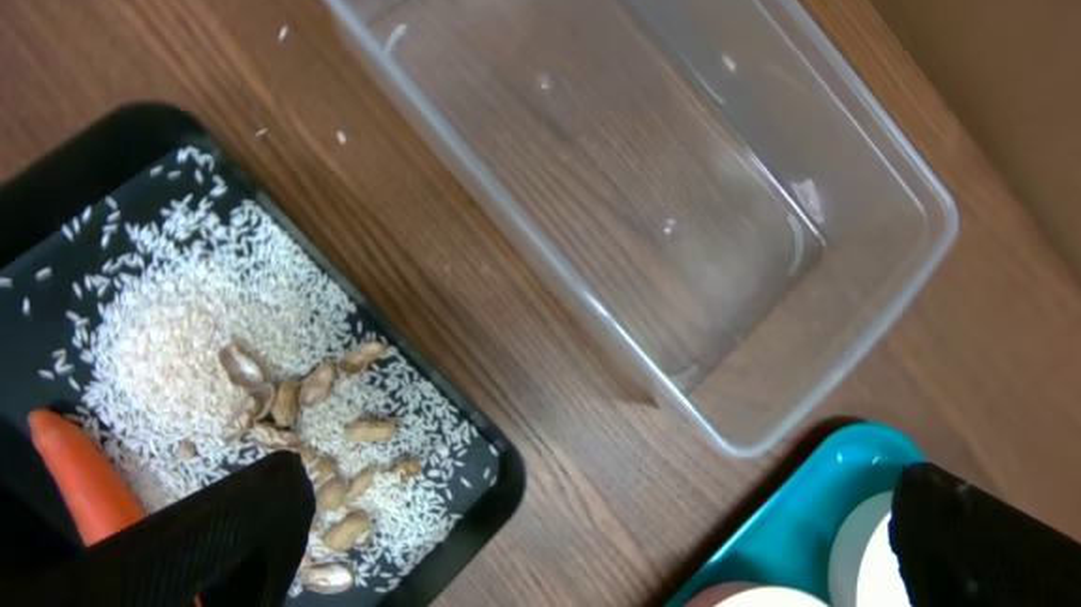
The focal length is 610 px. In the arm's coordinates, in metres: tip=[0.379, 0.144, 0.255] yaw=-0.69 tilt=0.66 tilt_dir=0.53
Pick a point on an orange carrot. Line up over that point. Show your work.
Orange carrot: at (102, 502)
Where the gripper would land: (478, 399)
Error right in the picture ≈ -0.168 m
Error up in the picture ≈ -0.045 m
Picture right, in the arm's axes = (cos(yaw), sin(yaw)) = (cos(-0.69), sin(-0.69)) = (0.771, -0.637)
Picture up, in the arm's axes = (-sin(yaw), cos(yaw)) = (0.637, 0.771)
Move = error right × picture right + error up × picture up = -0.168 × (0.771, -0.637) + (-0.045) × (0.637, 0.771) = (-0.158, 0.072) m
New position = tip + move = (0.379, 0.144) + (-0.158, 0.072) = (0.221, 0.216) m
Length of the move = √((-0.158)² + 0.072²) = 0.174 m
Lined up before moving (within 0.02 m)? 0.174 ≥ 0.02, so no
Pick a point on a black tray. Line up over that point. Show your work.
Black tray: at (102, 162)
Where the gripper would land: (478, 399)
Error right in the picture ≈ -0.187 m
Error up in the picture ≈ 0.113 m
Picture right, in the arm's axes = (cos(yaw), sin(yaw)) = (cos(-0.69), sin(-0.69)) = (0.771, -0.637)
Picture up, in the arm's axes = (-sin(yaw), cos(yaw)) = (0.637, 0.771)
Move = error right × picture right + error up × picture up = -0.187 × (0.771, -0.637) + 0.113 × (0.637, 0.771) = (-0.072, 0.206) m
New position = tip + move = (0.379, 0.144) + (-0.072, 0.206) = (0.307, 0.350) m
Length of the move = √((-0.072)² + 0.206²) = 0.218 m
Lined up before moving (within 0.02 m)? 0.218 ≥ 0.02, so no
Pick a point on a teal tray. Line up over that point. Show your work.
Teal tray: at (775, 553)
Where the gripper would land: (478, 399)
Error right in the picture ≈ 0.182 m
Error up in the picture ≈ -0.093 m
Picture right, in the arm's axes = (cos(yaw), sin(yaw)) = (cos(-0.69), sin(-0.69)) = (0.771, -0.637)
Picture up, in the arm's axes = (-sin(yaw), cos(yaw)) = (0.637, 0.771)
Move = error right × picture right + error up × picture up = 0.182 × (0.771, -0.637) + (-0.093) × (0.637, 0.771) = (0.081, -0.188) m
New position = tip + move = (0.379, 0.144) + (0.081, -0.188) = (0.460, -0.044) m
Length of the move = √(0.081² + (-0.188)²) = 0.205 m
Lined up before moving (within 0.02 m)? 0.205 ≥ 0.02, so no
